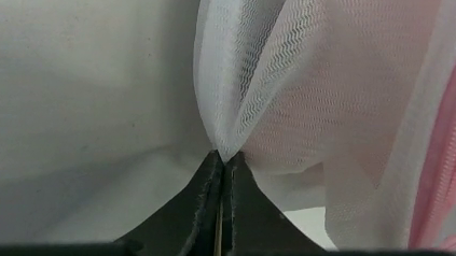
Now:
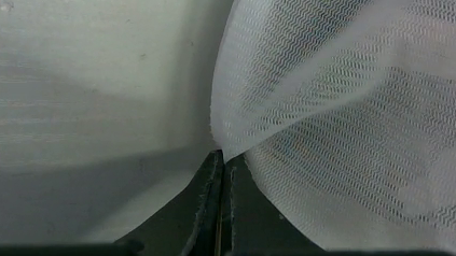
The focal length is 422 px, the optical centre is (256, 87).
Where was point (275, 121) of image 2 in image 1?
hidden
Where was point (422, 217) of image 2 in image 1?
out of view
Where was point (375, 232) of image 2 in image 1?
out of view
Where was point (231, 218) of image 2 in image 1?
on the gripper
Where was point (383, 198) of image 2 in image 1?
hidden
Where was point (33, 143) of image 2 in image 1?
out of view
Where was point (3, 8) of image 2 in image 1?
out of view
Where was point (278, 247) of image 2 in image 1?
on the gripper
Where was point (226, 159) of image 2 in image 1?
on the gripper
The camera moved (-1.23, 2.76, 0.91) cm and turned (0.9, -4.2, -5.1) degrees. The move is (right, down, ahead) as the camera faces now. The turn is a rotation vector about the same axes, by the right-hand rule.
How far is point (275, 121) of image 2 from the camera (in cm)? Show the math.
In image 1: hidden, so can't triangulate
Depth by eye ~ 13.3 cm
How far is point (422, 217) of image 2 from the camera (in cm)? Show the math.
In image 1: out of view, so can't triangulate
Depth by eye ~ 13.1 cm
